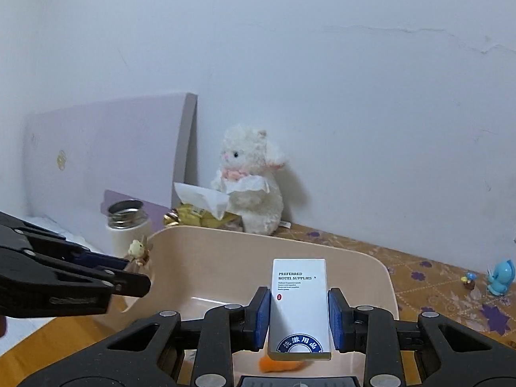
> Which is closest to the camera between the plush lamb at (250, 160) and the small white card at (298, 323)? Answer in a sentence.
Depth-wise, of the plush lamb at (250, 160) and the small white card at (298, 323), the nearer is the small white card.
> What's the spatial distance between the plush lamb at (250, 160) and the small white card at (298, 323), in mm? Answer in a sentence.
The real-world distance between the plush lamb at (250, 160) and the small white card at (298, 323) is approximately 458 mm.
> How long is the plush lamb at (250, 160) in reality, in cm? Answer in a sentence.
The physical length of the plush lamb at (250, 160) comes to roughly 18 cm.
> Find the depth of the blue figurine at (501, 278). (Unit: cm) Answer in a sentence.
From the lens, the blue figurine at (501, 278) is about 44 cm away.
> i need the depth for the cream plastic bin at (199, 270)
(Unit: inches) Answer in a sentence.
The estimated depth of the cream plastic bin at (199, 270) from the camera is 15 in.
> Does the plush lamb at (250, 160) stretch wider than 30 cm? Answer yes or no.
no
